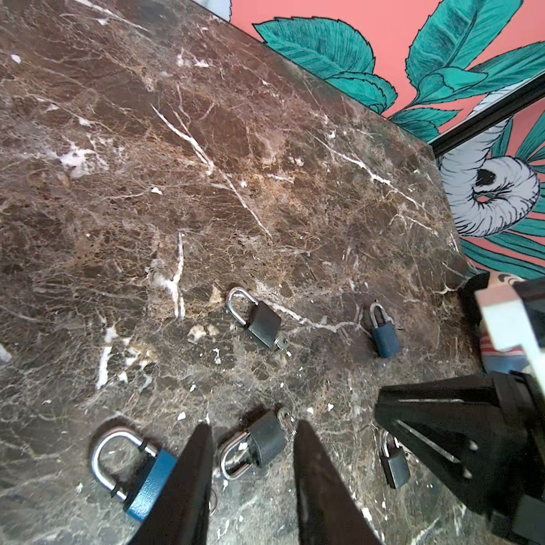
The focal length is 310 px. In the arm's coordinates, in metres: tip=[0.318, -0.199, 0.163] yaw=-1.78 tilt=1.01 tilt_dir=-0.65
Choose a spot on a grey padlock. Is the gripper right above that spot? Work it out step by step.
Grey padlock: pixel (267, 441)
Spot straight below the gripper: (119, 421)
Offset right in the image ~ 0.115 m
Offset up in the image ~ -0.016 m
Image right, in the arm's axes = (cos(yaw), sin(yaw)) = (cos(-1.78), sin(-1.78)) = (-0.208, -0.978)
Image up, in the arm's axes = (-sin(yaw), cos(yaw)) = (0.978, -0.208)
Move = offset right * image right + offset up * image up = 0.115 * (-0.208, -0.978) + (-0.016) * (0.978, -0.208) = (-0.040, -0.109) m
Target = tip + move = (0.318, -0.199) + (-0.040, -0.109) = (0.278, -0.308) m
Distance to move = sqrt((-0.040)**2 + (-0.109)**2) = 0.116 m
Lined up (within 0.02 m)? 0.116 >= 0.02, so no
